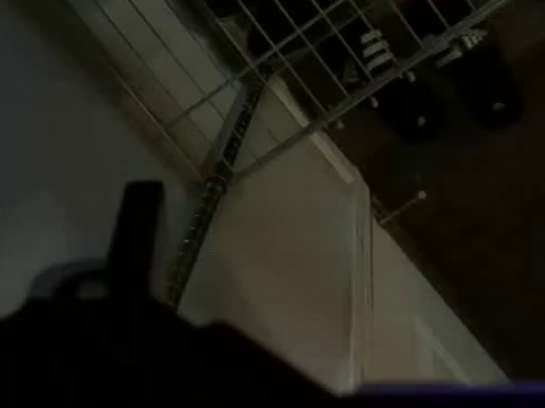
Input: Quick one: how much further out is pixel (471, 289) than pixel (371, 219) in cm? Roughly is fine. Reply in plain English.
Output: Pixel (471, 289) is 26 cm farther back.
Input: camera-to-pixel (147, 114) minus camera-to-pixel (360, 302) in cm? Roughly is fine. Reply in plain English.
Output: Estimated -28 cm.
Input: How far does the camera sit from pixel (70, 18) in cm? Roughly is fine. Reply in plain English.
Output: It's about 76 cm away.
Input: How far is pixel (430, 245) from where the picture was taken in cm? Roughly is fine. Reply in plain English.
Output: Depth: 157 cm.
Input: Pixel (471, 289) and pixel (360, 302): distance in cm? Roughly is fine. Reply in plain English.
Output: Around 60 cm, point to point.
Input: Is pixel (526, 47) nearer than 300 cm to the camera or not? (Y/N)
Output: Y
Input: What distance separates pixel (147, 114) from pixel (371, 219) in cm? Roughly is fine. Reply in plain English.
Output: Roughly 63 cm.
